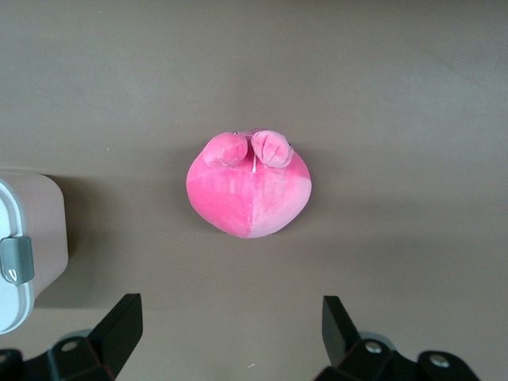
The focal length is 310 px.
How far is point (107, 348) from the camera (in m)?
0.115
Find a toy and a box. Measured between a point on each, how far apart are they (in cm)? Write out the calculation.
Toy: at (248, 188), depth ≈ 40.6 cm
Box: at (28, 254), depth ≈ 42.0 cm
Offset in the image plane ≈ 31.7 cm
Depth offset = 42.0 - 40.6 = 1.4 cm
Total distance = √(offset in the image plane² + depth offset²) = √(31.7² + 1.4²) = 31.7 cm
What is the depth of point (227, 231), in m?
0.458
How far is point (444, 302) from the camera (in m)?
0.589
